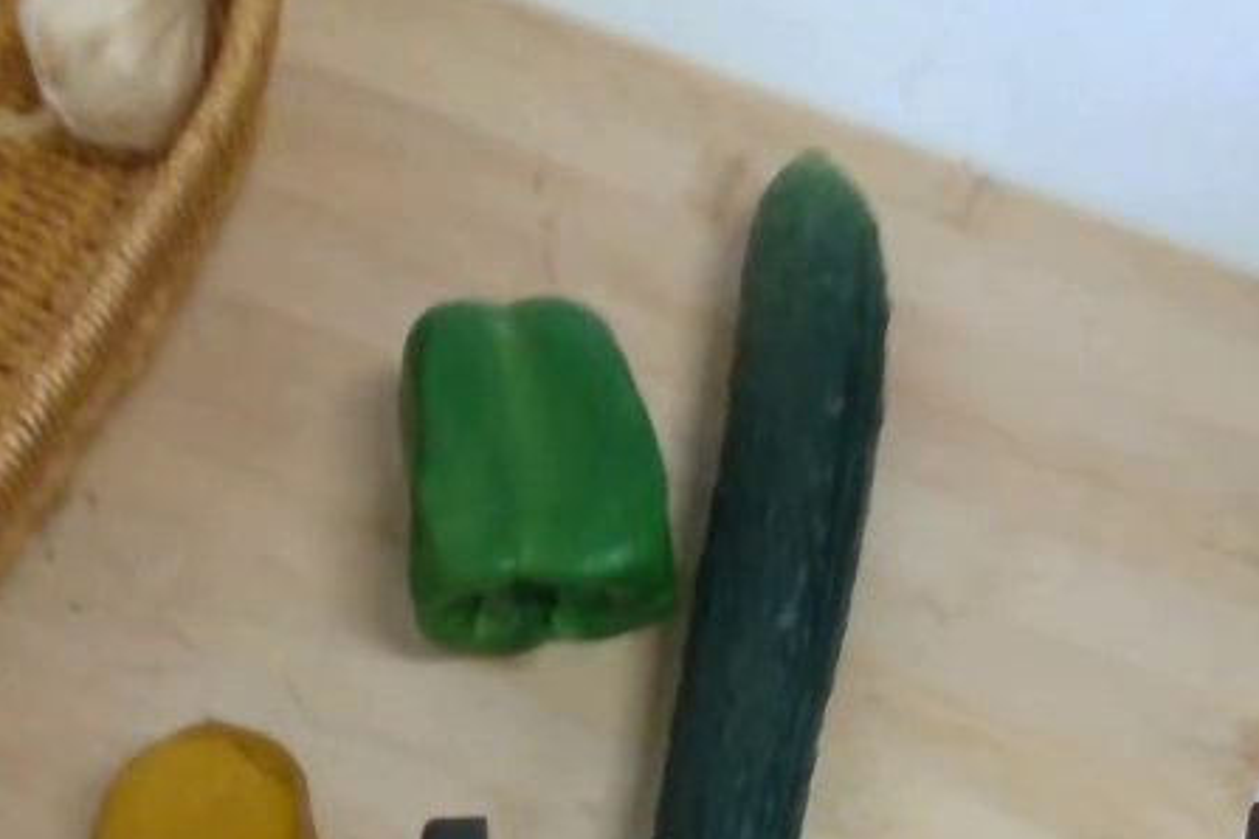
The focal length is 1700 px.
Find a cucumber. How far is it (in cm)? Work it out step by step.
Position in the image: (804, 406)
Endpoints: (695, 616), (841, 644)
Size in the image = √((841 - 695)² + (644 - 616)²) = 149 px
True size ≈ 3.6 cm
Distance = focal length · true size / size in the image = 1700 · 3.6 / 149 = 41.1 cm
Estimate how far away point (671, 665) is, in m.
0.436
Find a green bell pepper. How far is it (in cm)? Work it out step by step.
Position in the image: (536, 468)
Endpoints: (530, 302), (545, 639)
Size in the image = √((545 - 530)² + (639 - 302)²) = 337 px
True size ≈ 8.1 cm
Distance = focal length · true size / size in the image = 1700 · 8.1 / 337 = 40.9 cm
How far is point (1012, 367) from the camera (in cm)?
46.0
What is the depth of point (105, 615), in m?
0.444
